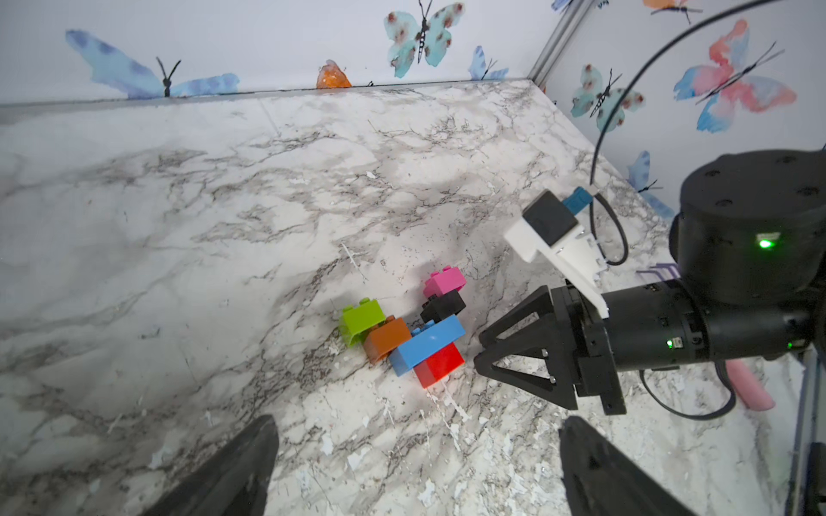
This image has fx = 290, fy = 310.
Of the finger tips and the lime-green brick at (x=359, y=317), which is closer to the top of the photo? The lime-green brick at (x=359, y=317) is closer to the top edge than the finger tips.
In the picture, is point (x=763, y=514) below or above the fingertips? In the picture, point (x=763, y=514) is below the fingertips.
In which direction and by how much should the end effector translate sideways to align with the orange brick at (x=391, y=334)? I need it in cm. 2.0 cm to the left or so.
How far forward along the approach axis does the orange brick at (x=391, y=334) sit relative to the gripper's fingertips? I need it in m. Looks like 0.125 m.
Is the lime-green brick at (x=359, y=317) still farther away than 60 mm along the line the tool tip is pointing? yes
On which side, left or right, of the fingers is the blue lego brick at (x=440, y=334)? My answer: right.
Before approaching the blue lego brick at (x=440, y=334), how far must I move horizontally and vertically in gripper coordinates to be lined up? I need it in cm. The gripper should go 2.0 cm to the right and 7.5 cm down.
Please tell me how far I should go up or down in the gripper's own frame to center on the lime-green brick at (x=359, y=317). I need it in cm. Move the gripper 5.6 cm down.
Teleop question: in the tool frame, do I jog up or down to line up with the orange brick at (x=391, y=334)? To aim directly at the orange brick at (x=391, y=334), the end effector must shift, in its own frame, down.
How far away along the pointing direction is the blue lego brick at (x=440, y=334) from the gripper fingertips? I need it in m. Looks like 0.133 m.
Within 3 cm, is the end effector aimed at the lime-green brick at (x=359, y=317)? no
